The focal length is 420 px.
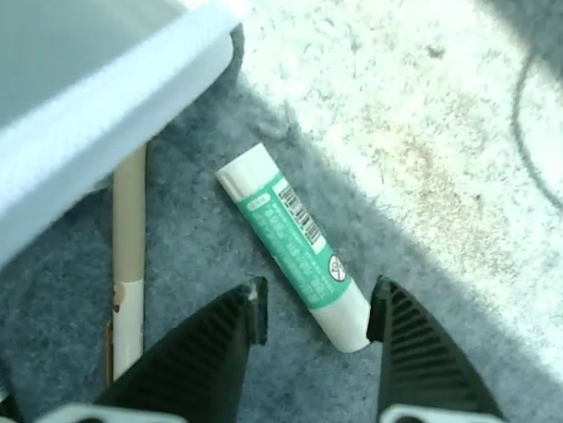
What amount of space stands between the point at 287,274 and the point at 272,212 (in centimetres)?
2.4

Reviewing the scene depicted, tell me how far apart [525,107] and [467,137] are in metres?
0.025

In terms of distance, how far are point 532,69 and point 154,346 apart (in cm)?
15.8

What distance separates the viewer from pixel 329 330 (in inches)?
5.97

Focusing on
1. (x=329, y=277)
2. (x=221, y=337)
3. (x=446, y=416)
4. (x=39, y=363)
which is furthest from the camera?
(x=39, y=363)

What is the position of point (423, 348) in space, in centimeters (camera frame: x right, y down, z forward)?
(3.2, 3.1, 9.4)

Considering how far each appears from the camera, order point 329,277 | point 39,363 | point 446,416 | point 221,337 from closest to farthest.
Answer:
point 446,416, point 221,337, point 329,277, point 39,363

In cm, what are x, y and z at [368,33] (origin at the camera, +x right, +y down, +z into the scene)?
(3.1, -6.3, 14.7)

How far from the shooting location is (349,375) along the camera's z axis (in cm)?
17.1

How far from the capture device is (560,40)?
151 millimetres

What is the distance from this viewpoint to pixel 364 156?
6.10 inches

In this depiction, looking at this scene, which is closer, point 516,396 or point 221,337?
point 221,337

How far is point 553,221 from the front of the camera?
6.42 inches

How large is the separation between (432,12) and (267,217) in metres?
0.094

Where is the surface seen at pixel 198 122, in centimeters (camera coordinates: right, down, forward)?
(-2.9, -3.2, 15.0)

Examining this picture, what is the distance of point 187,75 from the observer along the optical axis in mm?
109

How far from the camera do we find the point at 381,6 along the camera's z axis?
0.145m

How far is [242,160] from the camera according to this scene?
0.136 metres

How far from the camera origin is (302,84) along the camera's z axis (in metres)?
0.149

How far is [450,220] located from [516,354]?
2.63 inches

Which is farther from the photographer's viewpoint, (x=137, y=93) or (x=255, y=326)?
(x=255, y=326)

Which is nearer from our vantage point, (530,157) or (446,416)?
(446,416)

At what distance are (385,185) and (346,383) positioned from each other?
0.083m
